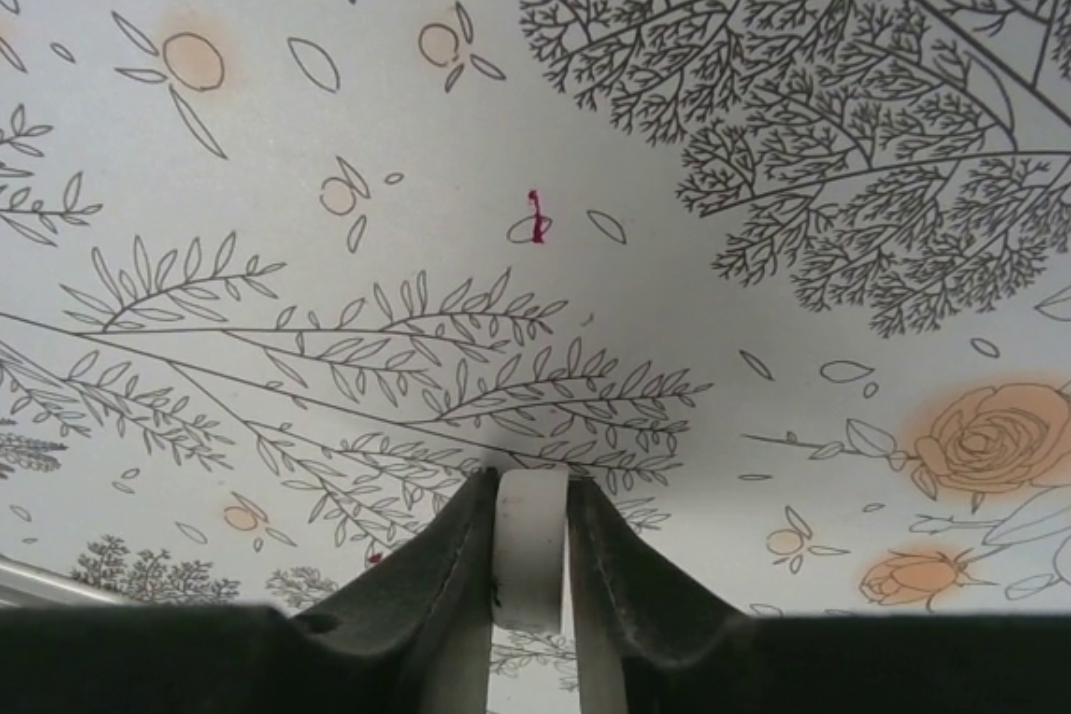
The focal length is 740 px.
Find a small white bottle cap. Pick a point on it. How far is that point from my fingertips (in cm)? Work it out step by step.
Where the fingertips would meet: at (531, 489), depth ~ 14.9 cm
Small white bottle cap: at (531, 552), depth ~ 13.6 cm
Ahead = object depth - fingertip depth = 13.6 - 14.9 = -1.3 cm
Right of the fingertips ~ 0.0 cm
Down from the fingertips ~ 1.0 cm
Straight-line distance = sqrt(ahead**2 + right**2 + down**2) = sqrt((-1.3)**2 + 0.0**2 + 1.0**2) = 1.6 cm
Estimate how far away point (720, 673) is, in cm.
3.5
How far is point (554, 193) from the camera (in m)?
0.112
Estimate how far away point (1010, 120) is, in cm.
10.0
